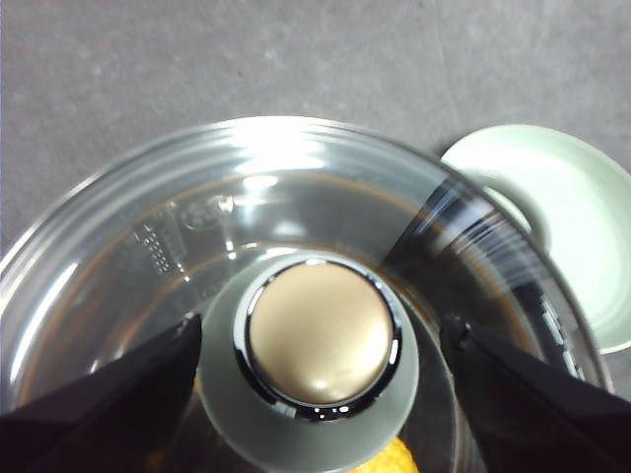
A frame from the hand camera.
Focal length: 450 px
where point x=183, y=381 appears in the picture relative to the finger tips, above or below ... below
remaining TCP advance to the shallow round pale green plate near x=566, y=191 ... 0.278 meters
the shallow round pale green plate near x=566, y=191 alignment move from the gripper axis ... 0.218 meters right; 0.031 meters down
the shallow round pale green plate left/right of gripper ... right
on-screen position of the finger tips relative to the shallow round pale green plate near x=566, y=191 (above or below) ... below
